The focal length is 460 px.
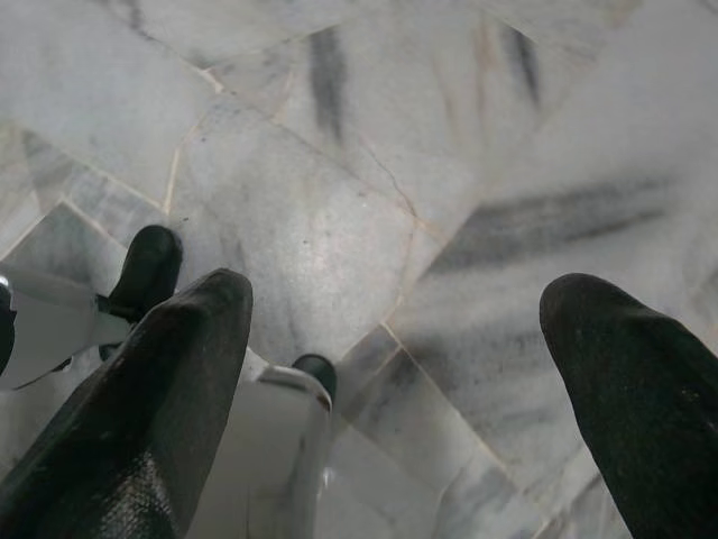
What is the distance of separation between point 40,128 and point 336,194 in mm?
431

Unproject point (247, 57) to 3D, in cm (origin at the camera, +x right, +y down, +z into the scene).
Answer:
(-16.1, -29.6, 65.3)

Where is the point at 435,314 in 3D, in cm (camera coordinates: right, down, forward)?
(10.7, 7.1, 63.9)

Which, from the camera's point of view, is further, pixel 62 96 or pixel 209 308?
pixel 62 96

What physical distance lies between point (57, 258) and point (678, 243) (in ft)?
2.902

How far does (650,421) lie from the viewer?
0.065m

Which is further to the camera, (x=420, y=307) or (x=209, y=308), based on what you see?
(x=420, y=307)

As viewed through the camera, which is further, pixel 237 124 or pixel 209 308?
pixel 237 124

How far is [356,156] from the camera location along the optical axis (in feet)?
2.131

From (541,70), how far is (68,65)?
0.679 m

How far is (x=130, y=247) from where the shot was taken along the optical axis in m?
0.622

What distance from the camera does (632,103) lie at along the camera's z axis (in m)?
0.661

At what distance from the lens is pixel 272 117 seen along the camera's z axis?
2.134ft

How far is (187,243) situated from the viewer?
643 millimetres

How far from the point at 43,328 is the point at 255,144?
36.6 cm

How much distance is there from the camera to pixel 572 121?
657 mm

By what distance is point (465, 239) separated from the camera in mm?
645

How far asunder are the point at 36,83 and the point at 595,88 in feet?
2.633

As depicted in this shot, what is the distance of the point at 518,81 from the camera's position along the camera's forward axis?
658 mm

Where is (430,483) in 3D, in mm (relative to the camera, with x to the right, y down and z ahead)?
(98, 303, 630)

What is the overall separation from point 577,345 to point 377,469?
60.6 centimetres
